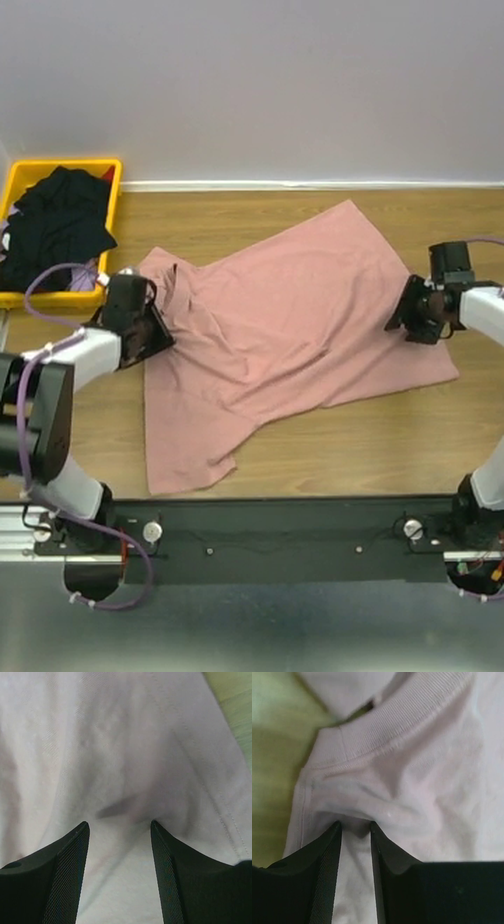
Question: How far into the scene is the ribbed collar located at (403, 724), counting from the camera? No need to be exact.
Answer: 146 millimetres

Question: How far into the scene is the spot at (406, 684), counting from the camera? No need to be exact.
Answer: 141 millimetres

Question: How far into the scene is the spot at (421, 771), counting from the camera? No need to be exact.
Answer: 163 millimetres

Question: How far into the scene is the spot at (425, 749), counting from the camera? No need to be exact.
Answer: 158 millimetres

